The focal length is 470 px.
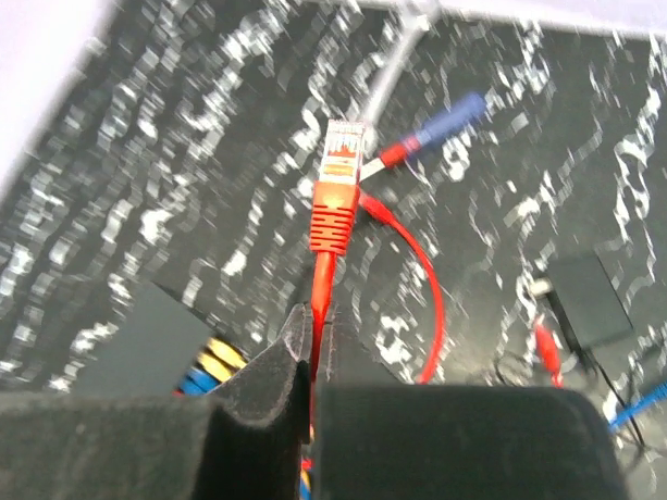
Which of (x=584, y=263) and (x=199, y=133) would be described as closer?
(x=584, y=263)

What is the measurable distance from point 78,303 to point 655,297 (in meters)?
0.583

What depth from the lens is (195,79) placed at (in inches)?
24.22

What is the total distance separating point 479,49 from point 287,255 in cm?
30.6

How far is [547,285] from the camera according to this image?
0.390m

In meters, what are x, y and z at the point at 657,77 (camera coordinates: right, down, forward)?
(0.314, -0.167, 0.446)

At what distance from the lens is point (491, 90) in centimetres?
49.1

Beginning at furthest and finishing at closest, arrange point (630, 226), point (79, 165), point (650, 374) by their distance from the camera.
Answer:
point (79, 165), point (630, 226), point (650, 374)

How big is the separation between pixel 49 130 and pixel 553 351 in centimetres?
68.3

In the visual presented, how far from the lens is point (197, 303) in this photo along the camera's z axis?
1.642ft

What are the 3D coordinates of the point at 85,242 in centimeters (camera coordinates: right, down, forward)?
(-29.7, -0.8, 57.2)

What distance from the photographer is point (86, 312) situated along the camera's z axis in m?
0.537

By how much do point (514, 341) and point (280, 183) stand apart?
0.953 ft

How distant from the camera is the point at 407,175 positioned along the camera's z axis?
0.484 meters

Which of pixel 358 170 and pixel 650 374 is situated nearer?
pixel 358 170

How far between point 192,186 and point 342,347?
1.614ft

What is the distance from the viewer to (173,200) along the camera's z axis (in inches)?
21.93

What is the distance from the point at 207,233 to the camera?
0.528 metres

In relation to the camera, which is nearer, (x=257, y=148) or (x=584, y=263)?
(x=584, y=263)

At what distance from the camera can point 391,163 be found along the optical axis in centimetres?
47.9

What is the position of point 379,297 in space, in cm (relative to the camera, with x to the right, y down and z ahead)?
(4.4, 4.5, 44.8)

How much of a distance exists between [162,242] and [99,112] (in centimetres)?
23.8

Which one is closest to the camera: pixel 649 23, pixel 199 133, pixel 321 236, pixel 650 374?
pixel 321 236
